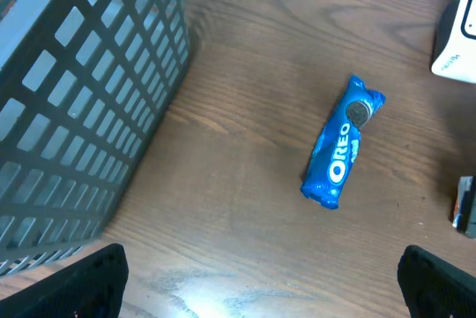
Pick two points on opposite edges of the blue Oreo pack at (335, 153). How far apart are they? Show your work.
True span ≈ 17.7 cm
Edge pixels: (315, 200), (365, 88)
Apparent span = √((365 - 315)² + (200 - 88)²) = 123 px
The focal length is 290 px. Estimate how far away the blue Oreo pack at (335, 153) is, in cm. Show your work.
Distance = focal length · true span / apparent span = 290 · 17.7 / 123 = 41.7 cm
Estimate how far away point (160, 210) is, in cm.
39.4
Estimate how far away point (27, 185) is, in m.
0.209
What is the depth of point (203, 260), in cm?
37.6
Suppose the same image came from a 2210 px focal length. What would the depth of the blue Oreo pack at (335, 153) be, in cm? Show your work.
Distance = focal length · true span / apparent span = 2210 · 17.7 / 123 = 318.0 cm
